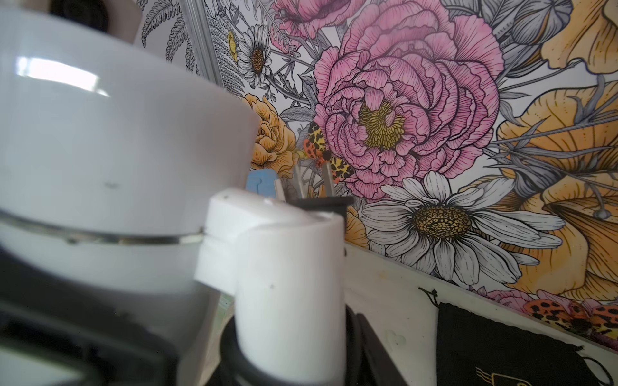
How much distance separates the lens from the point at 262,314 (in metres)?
0.07

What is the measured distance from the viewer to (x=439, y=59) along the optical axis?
0.34 meters

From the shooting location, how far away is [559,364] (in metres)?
0.33

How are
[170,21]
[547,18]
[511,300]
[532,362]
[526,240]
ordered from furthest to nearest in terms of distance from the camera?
[170,21], [511,300], [526,240], [532,362], [547,18]

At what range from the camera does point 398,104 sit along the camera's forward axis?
0.40 m

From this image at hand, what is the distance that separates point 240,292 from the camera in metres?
0.07

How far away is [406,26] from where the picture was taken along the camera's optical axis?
0.34 metres

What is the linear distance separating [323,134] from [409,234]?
0.30m

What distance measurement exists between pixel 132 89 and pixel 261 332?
7.2 centimetres

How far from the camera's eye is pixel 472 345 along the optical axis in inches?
14.73

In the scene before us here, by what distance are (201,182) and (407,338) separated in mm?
465

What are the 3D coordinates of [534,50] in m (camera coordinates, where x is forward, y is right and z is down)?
(0.283, 0.302, -0.185)

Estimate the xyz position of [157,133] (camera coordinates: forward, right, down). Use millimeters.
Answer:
(60, -41, -18)

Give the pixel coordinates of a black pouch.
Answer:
(502,344)

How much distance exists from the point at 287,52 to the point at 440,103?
321 mm

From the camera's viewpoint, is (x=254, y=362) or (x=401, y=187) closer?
(x=254, y=362)

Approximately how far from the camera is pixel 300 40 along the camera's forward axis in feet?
1.46

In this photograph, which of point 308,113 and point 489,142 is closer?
point 489,142
